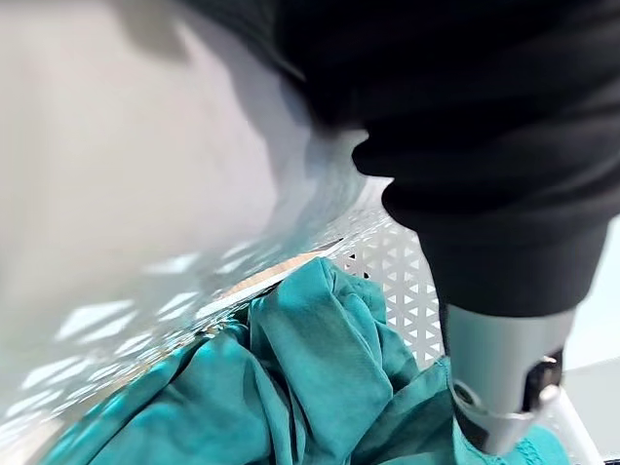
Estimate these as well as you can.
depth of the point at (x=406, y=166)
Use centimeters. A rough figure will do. 6cm
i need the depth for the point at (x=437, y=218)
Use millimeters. 61mm
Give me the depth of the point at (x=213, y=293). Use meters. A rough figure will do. 0.10m
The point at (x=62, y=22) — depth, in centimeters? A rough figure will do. 3cm
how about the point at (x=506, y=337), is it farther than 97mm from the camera No
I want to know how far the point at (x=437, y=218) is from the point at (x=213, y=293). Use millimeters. 72mm
